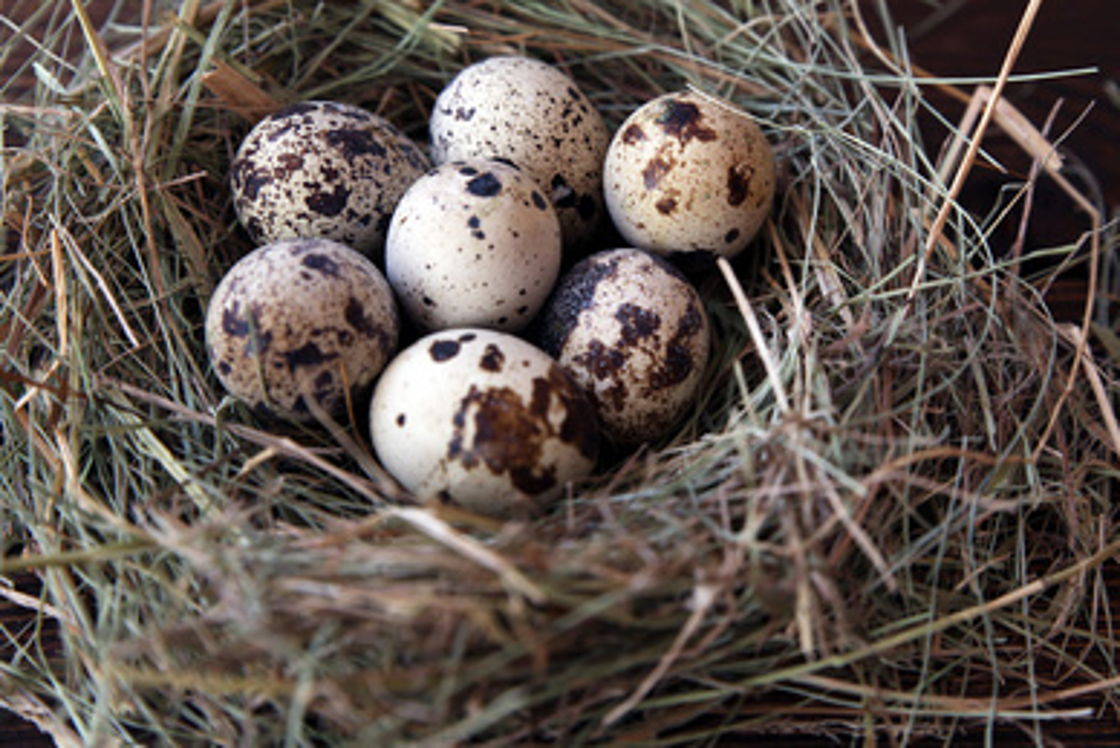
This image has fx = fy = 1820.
> How wide should I open the fingers to get around the speckled quail egg at column 483, row 423? (Unit: meters)
Approximately 0.024 m
